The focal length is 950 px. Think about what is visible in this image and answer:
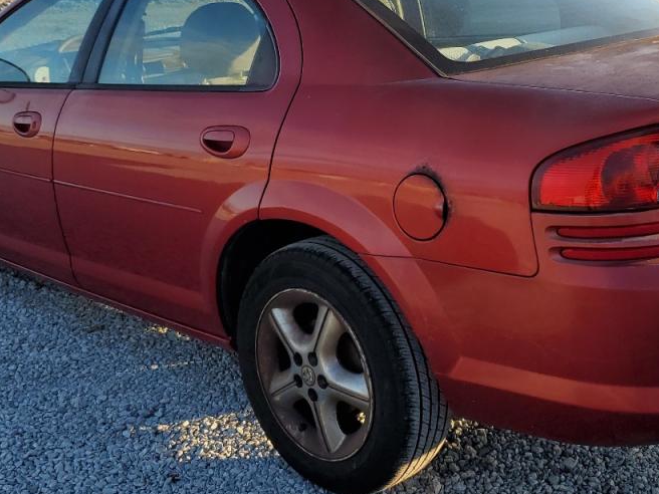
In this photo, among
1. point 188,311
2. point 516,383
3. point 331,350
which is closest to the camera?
point 516,383

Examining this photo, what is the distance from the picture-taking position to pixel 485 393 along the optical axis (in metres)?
2.35

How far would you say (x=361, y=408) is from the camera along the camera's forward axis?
264 cm

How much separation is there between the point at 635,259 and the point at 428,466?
110 cm

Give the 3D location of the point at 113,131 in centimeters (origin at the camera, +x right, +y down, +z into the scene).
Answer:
(-74, -40, 328)

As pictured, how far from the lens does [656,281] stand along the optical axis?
203cm

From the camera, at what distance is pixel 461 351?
2.36 metres

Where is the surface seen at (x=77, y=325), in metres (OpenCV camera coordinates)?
(-1.07, 0.33, 4.15)

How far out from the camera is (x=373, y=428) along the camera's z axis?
2.57 meters

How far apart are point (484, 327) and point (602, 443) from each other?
394 mm

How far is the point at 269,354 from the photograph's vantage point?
2865 mm

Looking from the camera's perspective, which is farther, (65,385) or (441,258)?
(65,385)

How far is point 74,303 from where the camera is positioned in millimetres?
4419

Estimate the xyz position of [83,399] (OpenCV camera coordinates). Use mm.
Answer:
(-876, 542, 3480)

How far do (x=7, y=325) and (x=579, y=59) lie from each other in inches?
109

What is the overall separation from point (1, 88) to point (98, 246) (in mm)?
947

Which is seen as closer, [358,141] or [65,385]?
[358,141]

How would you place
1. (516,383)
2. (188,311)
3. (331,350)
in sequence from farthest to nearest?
(188,311)
(331,350)
(516,383)

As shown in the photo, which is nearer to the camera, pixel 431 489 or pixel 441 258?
pixel 441 258

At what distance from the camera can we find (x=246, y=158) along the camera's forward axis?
2.80m

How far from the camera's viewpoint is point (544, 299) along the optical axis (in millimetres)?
2147

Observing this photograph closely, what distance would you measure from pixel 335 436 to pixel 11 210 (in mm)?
1910

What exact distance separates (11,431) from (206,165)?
1.16 meters
